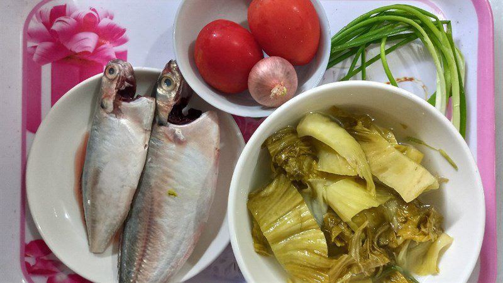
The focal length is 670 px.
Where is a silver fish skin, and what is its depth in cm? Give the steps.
Pixel: (114, 154)
Edge pixels: (99, 252), (127, 63)
Span in pixels = sqrt((127 - 99)**2 + (252 - 63)**2) = 191 px
Physical span ~ 16.2 cm
Distance = focal length * physical span / span in pixels = 670 * 16.2 / 191 = 56.8 cm
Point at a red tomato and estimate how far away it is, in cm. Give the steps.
Pixel: (226, 55)
Edge pixels: (217, 19), (235, 92)
Span in pixels = sqrt((235 - 217)**2 + (92 - 19)**2) = 75 px
Physical span ~ 6.3 cm
Distance = focal length * physical span / span in pixels = 670 * 6.3 / 75 = 56.3 cm
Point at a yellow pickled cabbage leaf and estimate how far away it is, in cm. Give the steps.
Pixel: (393, 165)
Edge pixels: (351, 128), (424, 190)
Span in pixels = sqrt((424 - 351)**2 + (190 - 128)**2) = 96 px
Physical span ~ 7.2 cm
Distance = focal length * physical span / span in pixels = 670 * 7.2 / 96 = 50.2 cm
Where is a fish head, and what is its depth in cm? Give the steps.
Pixel: (168, 91)
Edge pixels: (160, 124), (176, 61)
Span in pixels = sqrt((176 - 160)**2 + (124 - 61)**2) = 65 px
Physical span ~ 5.4 cm
Distance = focal length * physical span / span in pixels = 670 * 5.4 / 65 = 55.7 cm
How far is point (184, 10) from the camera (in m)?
0.570
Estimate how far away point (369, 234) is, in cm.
50.9
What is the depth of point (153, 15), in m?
0.619
